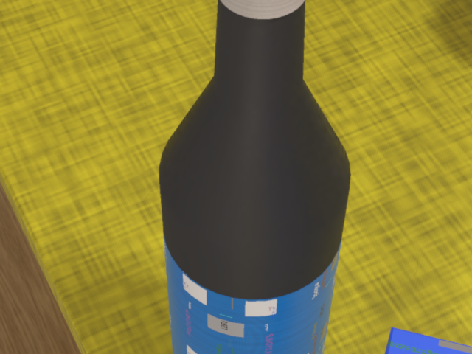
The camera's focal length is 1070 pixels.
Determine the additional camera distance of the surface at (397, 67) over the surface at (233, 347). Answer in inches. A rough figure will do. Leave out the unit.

10

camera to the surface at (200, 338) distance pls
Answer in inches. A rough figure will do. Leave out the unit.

19

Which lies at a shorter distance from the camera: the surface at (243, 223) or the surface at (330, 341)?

surface at (243, 223)

